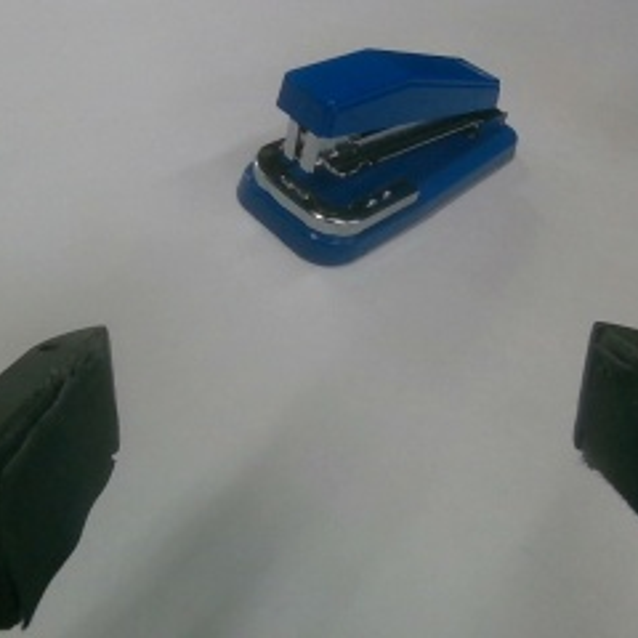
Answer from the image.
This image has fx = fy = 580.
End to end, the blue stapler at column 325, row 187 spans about 10.9 centimetres.
